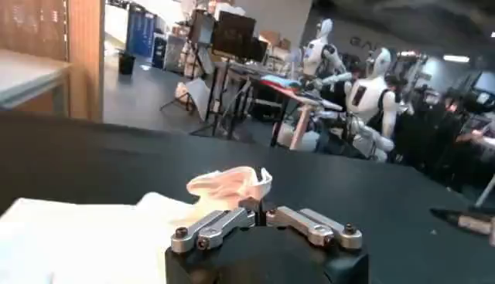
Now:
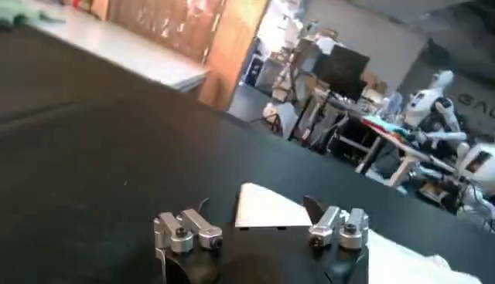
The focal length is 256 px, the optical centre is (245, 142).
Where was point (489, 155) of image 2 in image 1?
[365, 88]
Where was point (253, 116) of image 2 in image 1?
[165, 101]
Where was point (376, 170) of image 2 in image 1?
[292, 122]
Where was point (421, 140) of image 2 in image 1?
[319, 87]
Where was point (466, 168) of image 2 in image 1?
[352, 103]
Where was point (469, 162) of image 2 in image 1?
[353, 98]
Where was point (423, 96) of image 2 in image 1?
[313, 46]
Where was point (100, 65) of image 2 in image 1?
out of view
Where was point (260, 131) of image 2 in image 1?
[107, 126]
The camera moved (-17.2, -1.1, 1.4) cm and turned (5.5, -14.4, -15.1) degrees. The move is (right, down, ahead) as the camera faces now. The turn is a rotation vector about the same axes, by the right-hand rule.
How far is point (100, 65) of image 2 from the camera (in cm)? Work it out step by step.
In image 1: out of view, so can't triangulate
Depth by eye ~ 53.3 cm
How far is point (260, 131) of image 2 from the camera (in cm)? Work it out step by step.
In image 1: (107, 126)
Lens distortion: small
With the camera's turn undone = (107, 126) rotated by (-5.5, 14.4, 15.1) degrees = (186, 127)
Parallax in x = 186 - 260 = -74 px
Pixels from centre = 186 - 245 = -59 px
Depth = (focal length * move right - pixels from centre * move ahead) / parallax = (256 * (-17.2) - (-59) * 1.4) / (-74) = (-4403.2 - (-82.6)) / (-74) = -4320.6 / (-74) = 58.4 cm
